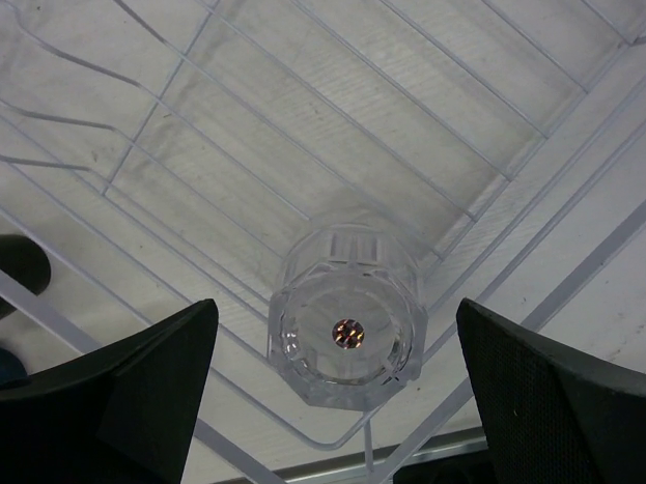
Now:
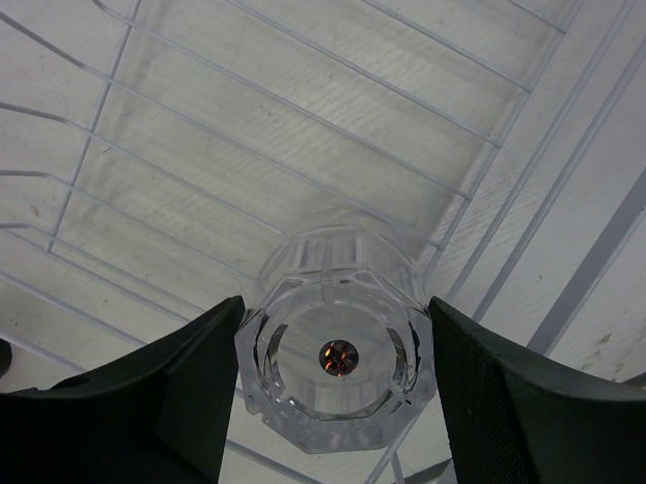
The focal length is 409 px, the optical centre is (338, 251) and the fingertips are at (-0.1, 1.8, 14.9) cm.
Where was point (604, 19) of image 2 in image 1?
[625, 86]
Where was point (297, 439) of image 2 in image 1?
[302, 392]
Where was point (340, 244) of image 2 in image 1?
[364, 241]
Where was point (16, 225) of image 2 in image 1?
[80, 167]
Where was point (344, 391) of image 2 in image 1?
[339, 362]
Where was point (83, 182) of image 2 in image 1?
[141, 140]
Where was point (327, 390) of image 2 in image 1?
[325, 359]
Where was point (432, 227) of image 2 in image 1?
[438, 238]
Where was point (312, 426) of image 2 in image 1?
[315, 384]
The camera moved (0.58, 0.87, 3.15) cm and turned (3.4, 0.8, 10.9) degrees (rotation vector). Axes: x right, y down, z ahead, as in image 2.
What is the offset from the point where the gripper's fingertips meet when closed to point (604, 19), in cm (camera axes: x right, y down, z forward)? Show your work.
Match in image 1: (625, 86)
Lens distortion: small
Corrected for the turn = (625, 86) rotated by (-3.4, -0.8, -10.9) degrees = (577, 66)
Shift in y = 66 − 19 = 47 px
Pixels from centre = 66 − 251 = -185 px
Depth = (focal length × move down − pixels from centre × move ahead) ÷ shift = (409 × 0.87 − (-185) × 3.15) ÷ 47 = (355.83 − (-582.75)) ÷ 47 = 938.58 ÷ 47 = 20.0 cm
Right of the camera ≈ 13.2 cm
Down from the camera ≈ -11.5 cm
From the fingertips = (right, down, depth) − fingertips = (13.2, -11.5, 20.0) − (-0.1, 1.8, 14.9) = (13.3, -13.3, 5.1) cm
Between the fingers? no
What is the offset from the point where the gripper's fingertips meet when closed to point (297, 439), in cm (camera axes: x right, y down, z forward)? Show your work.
Match in image 1: (302, 392)
Lens distortion: small, but the point shifts too little to triangulate reliably
Depth by eye ≈ 13.1 cm
Right of the camera = (x − centre x) × depth ÷ focal length = (297 − 338) × 13.1 ÷ 409 = -1.3 cm
Down from the camera = (y − centre y) × depth ÷ focal length = (439 − 251) × 13.1 ÷ 409 = 6.0 cm
From the fingertips = (right, down, depth) − fingertips = (-1.3, 6.0, 13.1) − (-0.1, 1.8, 14.9) = (-1.2, 4.2, -1.8) cm
Between the fingers? maybe
